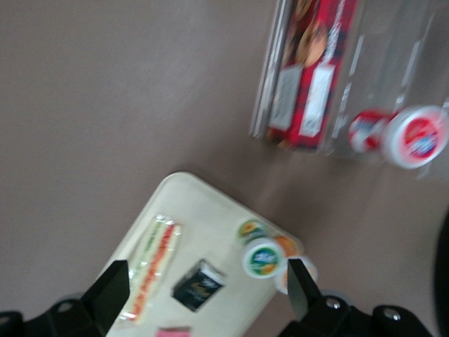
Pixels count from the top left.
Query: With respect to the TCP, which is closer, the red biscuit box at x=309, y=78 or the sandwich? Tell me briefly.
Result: My pick is the red biscuit box.
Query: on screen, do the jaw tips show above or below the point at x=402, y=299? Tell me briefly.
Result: The jaw tips appear above the point at x=402, y=299 in the picture.
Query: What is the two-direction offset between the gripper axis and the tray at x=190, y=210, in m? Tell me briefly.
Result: It's 0.050 metres left and 0.047 metres down.
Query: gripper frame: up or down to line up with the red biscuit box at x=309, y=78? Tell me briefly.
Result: The gripper should go up.
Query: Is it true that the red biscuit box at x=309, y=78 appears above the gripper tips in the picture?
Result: Yes.
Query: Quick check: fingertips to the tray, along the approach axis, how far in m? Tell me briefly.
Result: It's 0.266 metres.
